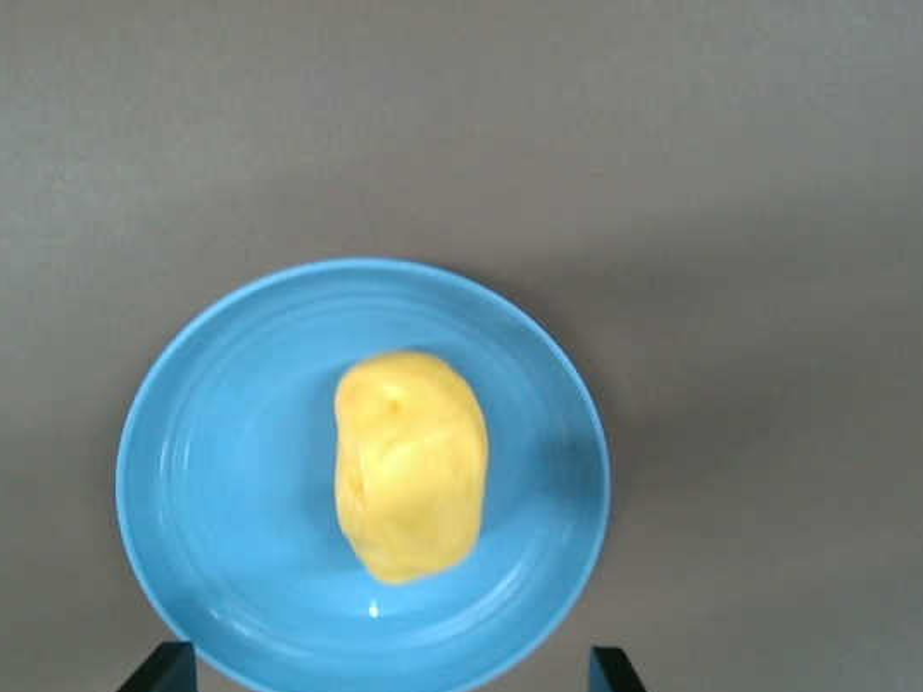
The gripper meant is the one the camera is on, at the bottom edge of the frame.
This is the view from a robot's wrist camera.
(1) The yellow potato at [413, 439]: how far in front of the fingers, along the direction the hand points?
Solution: Approx. 7.9 centimetres.
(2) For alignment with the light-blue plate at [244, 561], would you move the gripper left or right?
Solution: Left.
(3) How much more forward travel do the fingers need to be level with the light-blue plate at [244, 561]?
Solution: Approx. 12.9 centimetres.
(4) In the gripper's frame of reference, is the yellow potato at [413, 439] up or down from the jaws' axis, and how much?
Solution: Up: 4.3 centimetres.
